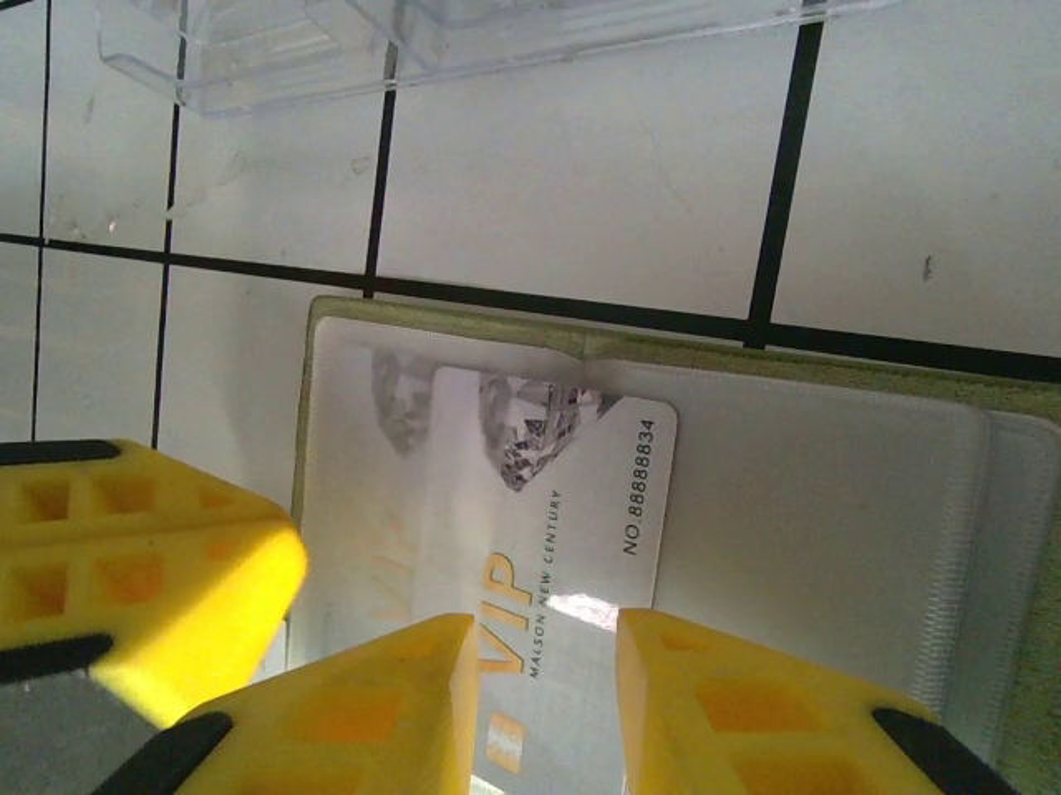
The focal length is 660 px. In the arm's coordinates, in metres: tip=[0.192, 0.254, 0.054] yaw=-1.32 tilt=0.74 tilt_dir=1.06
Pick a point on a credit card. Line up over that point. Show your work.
Credit card: at (564, 481)
Spot straight below the gripper: (644, 590)
Error right in the image ~ -0.016 m
Error up in the image ~ 0.019 m
Image right, in the arm's axes = (cos(yaw), sin(yaw)) = (cos(-1.32), sin(-1.32)) = (0.248, -0.969)
Image up, in the arm's axes = (-sin(yaw), cos(yaw)) = (0.969, 0.248)
Move = error right * image right + error up * image up = -0.016 * (0.248, -0.969) + 0.019 * (0.969, 0.248) = (0.014, 0.020) m
Target = tip + move = (0.192, 0.254) + (0.014, 0.020) = (0.206, 0.274) m
Length of the move = sqrt(0.014**2 + 0.020**2) = 0.024 m
Lined up before moving (within 0.02 m)? 0.024 >= 0.02, so no
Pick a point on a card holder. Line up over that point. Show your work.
Card holder: at (829, 515)
Spot straight below the gripper: (644, 590)
Error right in the image ~ 0.033 m
Error up in the image ~ 0.015 m
Image right, in the arm's axes = (cos(yaw), sin(yaw)) = (cos(-1.32), sin(-1.32)) = (0.248, -0.969)
Image up, in the arm's axes = (-sin(yaw), cos(yaw)) = (0.969, 0.248)
Move = error right * image right + error up * image up = 0.033 * (0.248, -0.969) + 0.015 * (0.969, 0.248) = (0.023, -0.028) m
Target = tip + move = (0.192, 0.254) + (0.023, -0.028) = (0.215, 0.226) m
Length of the move = sqrt(0.023**2 + (-0.028)**2) = 0.036 m
Lined up before moving (within 0.02 m)? 0.036 >= 0.02, so no
